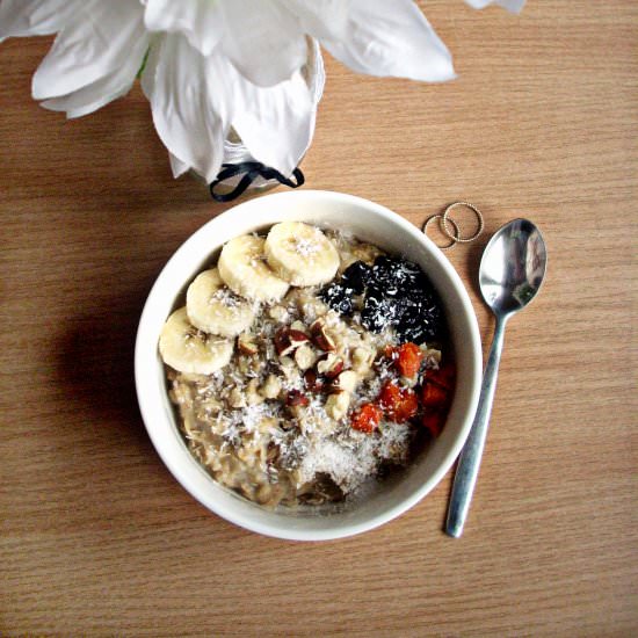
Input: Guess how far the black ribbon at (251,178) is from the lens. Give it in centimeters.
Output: 48.3 centimeters.
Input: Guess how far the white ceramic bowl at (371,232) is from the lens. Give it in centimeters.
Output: 48.6 centimeters.
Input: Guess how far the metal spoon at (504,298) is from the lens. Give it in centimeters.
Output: 51.0 centimeters.
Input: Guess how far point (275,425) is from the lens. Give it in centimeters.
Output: 46.6 centimeters.
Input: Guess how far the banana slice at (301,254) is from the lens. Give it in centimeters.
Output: 47.1 centimeters.
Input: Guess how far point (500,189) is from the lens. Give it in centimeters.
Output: 52.3 centimeters.
